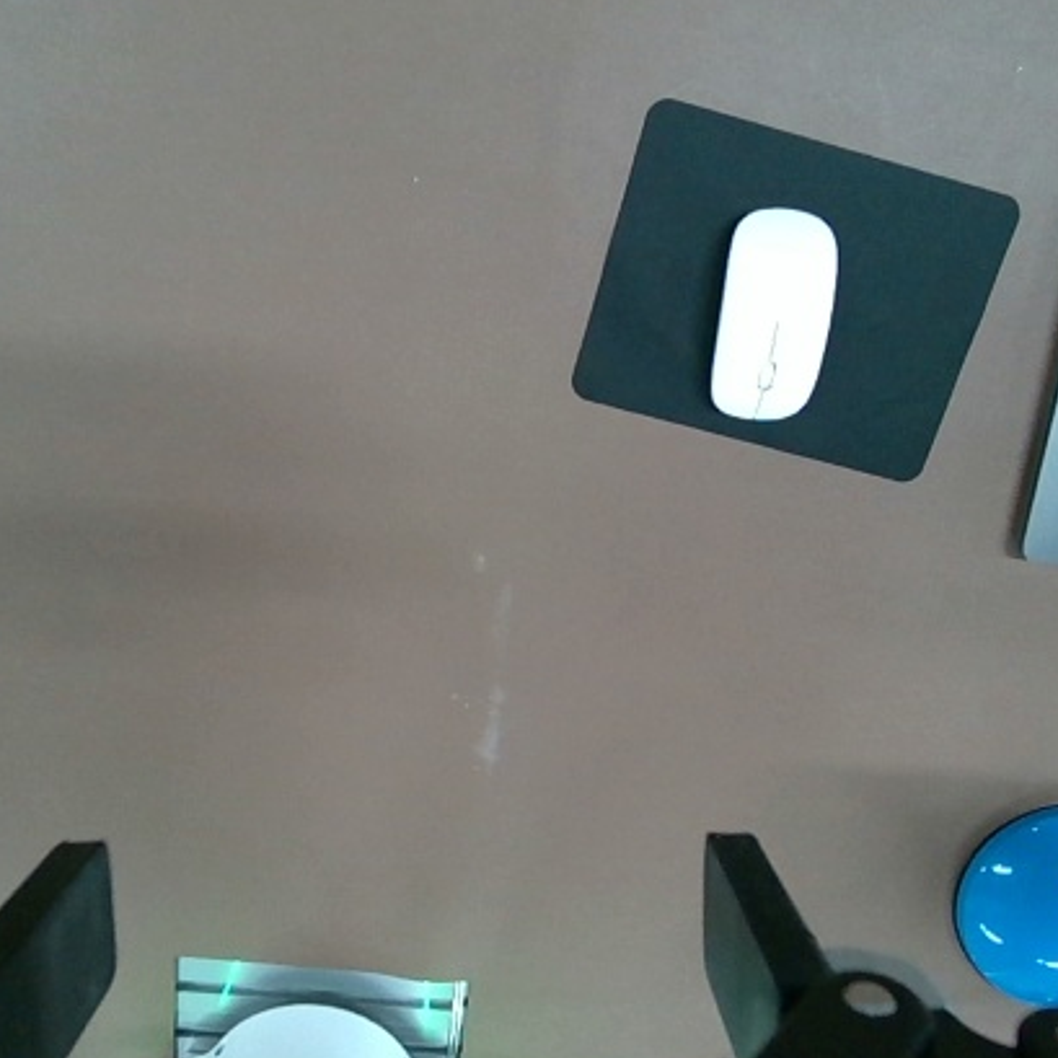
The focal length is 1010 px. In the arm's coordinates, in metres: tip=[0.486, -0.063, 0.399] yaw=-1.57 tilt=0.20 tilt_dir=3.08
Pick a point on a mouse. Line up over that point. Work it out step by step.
Mouse: at (782, 257)
Going straight down, the gripper lands at: (465, 378)
Error right in the image: about 0.166 m
Error up in the image: about 0.065 m
Image right, in the arm's axes = (cos(yaw), sin(yaw)) = (cos(-1.57), sin(-1.57)) = (0.001, -1.000)
Image up, in the arm's axes = (-sin(yaw), cos(yaw)) = (1.000, 0.001)
Move = error right * image right + error up * image up = 0.166 * (0.001, -1.000) + 0.065 * (1.000, 0.001) = (0.065, -0.166) m
Goal = tip + move = (0.486, -0.063) + (0.065, -0.166) = (0.551, -0.229) m
Length of the move = sqrt(0.065^2 + (-0.166)^2) = 0.178 m
Lined up before moving (within 0.02 m)? 0.178 >= 0.02, so no
